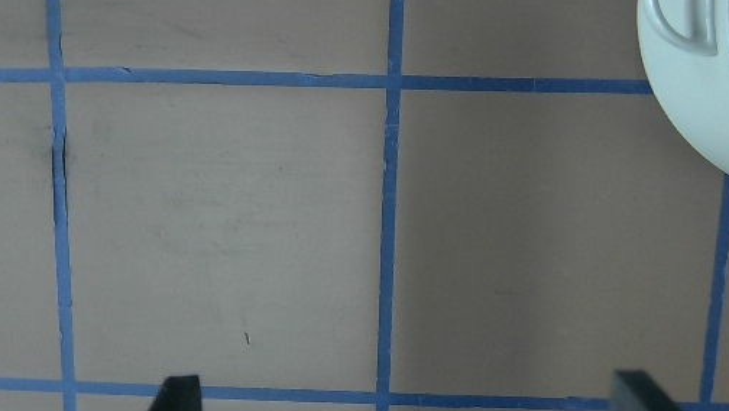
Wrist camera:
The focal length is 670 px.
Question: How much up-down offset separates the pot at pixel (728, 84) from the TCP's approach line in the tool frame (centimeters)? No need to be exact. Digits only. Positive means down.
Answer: -7

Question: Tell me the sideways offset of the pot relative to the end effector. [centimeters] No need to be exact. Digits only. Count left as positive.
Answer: -19

